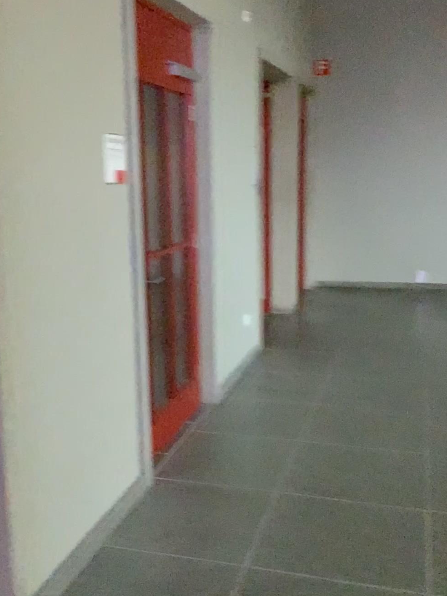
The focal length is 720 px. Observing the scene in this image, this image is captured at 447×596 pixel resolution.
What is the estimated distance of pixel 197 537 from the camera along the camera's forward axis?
308cm

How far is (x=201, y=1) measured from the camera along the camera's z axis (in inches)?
164

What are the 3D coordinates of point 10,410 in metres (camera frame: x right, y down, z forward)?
(-0.70, 0.37, 2.37)

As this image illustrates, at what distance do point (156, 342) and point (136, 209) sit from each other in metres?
0.89

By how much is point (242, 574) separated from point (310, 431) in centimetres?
160

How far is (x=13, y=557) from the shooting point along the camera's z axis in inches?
94.6

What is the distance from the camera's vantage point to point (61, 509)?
273cm

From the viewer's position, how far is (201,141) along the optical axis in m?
4.40

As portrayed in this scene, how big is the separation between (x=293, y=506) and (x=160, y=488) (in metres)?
0.66

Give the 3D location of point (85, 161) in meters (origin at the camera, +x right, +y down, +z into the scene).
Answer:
(-0.55, -0.54, 2.85)

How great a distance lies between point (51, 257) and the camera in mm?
2613

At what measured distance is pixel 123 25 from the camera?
10.2 feet

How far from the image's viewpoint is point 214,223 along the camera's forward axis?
469 centimetres

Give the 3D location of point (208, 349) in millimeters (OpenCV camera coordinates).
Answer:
(-102, 335, 4729)

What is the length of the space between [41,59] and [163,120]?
1.51m

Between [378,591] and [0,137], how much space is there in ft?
6.82

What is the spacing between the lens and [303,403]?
480 centimetres

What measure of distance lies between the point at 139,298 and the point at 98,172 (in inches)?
27.0
